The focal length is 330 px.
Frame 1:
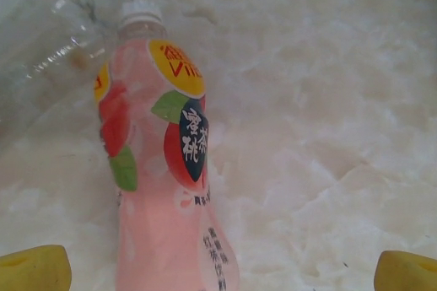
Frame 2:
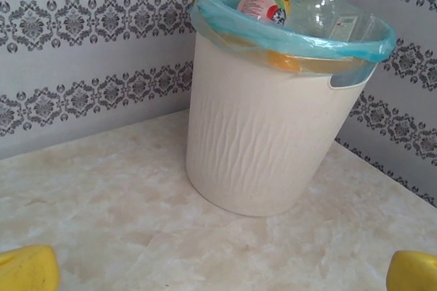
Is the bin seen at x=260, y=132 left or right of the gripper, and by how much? 47 mm to the right.
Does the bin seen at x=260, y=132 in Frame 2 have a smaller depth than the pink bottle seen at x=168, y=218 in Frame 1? No.
